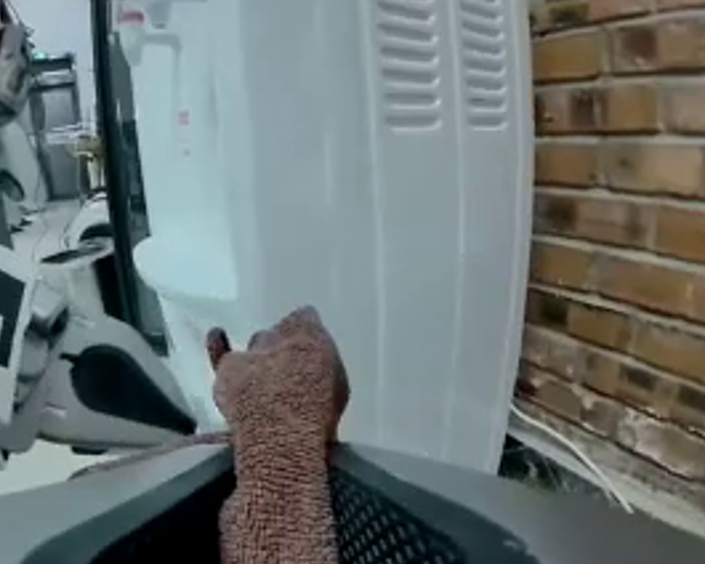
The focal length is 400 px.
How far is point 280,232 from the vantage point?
199 millimetres

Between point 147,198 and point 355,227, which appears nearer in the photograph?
point 355,227

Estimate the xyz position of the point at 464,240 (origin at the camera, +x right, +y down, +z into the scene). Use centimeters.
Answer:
(8.4, -3.0, 29.9)

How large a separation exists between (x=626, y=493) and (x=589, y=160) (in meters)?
0.40

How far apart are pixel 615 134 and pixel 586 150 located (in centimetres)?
3.8

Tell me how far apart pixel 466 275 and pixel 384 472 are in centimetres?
23.7

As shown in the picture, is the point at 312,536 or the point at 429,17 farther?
the point at 429,17

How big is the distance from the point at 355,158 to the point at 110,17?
3.274 ft

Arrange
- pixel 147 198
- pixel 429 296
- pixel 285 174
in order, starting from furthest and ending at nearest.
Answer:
pixel 147 198, pixel 429 296, pixel 285 174

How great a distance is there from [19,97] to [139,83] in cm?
139.8

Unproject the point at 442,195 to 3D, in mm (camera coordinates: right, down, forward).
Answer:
(63, -58, 272)

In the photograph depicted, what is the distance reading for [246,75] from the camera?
166 mm

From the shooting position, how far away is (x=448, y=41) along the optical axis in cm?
24.4

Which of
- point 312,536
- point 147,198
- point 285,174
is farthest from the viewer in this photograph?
point 147,198

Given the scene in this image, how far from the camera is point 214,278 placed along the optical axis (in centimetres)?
26.2

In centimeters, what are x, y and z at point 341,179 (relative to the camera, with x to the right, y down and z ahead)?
(-0.5, -5.6, 21.5)

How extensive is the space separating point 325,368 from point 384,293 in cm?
15.0

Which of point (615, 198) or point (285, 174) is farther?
point (615, 198)

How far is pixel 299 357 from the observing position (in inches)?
4.33

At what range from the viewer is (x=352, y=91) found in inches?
8.13

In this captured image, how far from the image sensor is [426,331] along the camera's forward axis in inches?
11.63

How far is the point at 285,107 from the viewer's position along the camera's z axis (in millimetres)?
183

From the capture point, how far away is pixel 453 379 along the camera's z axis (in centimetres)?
33.7
